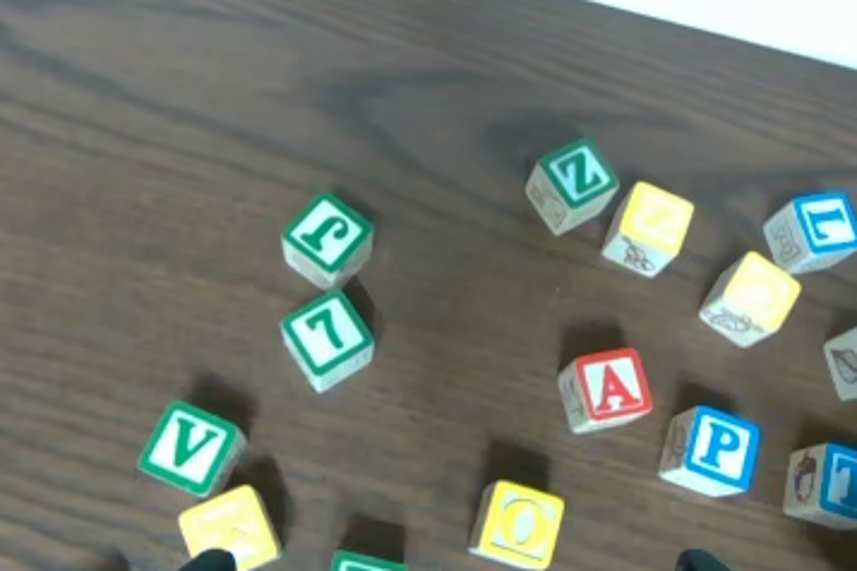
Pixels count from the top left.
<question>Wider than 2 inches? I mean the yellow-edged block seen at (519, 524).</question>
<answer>nope</answer>
